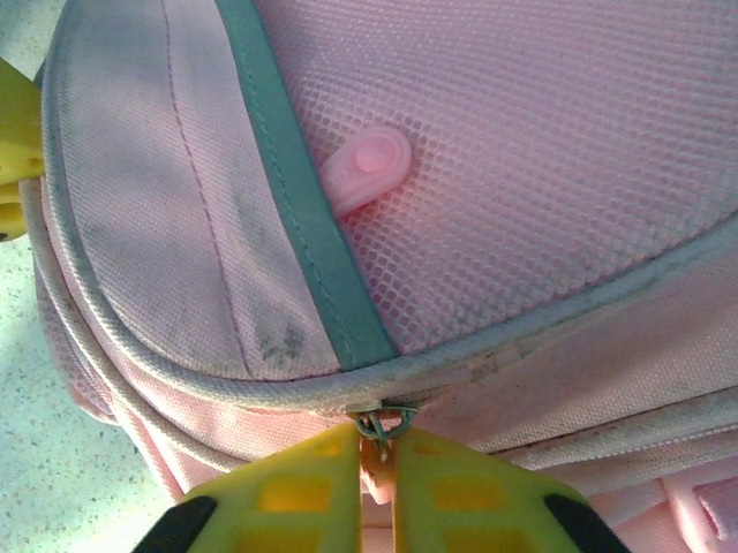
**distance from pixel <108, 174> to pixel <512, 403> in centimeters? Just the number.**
10.8

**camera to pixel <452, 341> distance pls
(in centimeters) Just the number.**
8.2

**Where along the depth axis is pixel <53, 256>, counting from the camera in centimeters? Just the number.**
12.6

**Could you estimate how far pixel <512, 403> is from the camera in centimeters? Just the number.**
9.9

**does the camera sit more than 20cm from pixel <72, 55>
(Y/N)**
N

